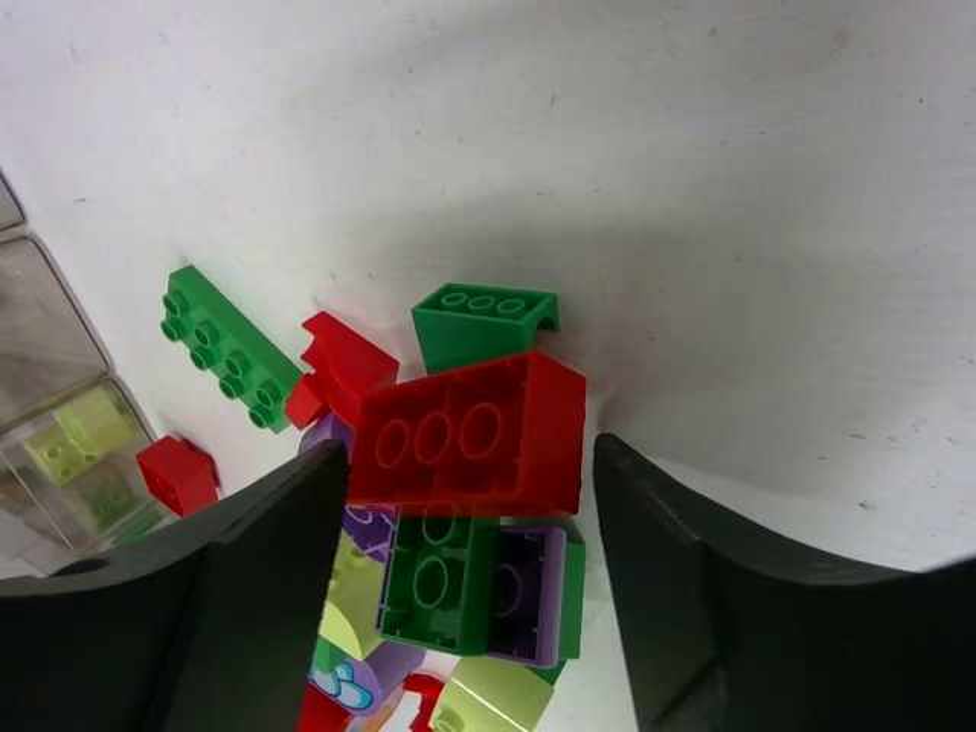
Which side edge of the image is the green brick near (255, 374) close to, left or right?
left

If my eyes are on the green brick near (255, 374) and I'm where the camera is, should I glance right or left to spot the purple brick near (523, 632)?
right

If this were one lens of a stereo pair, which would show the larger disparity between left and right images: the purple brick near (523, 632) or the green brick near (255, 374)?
the purple brick

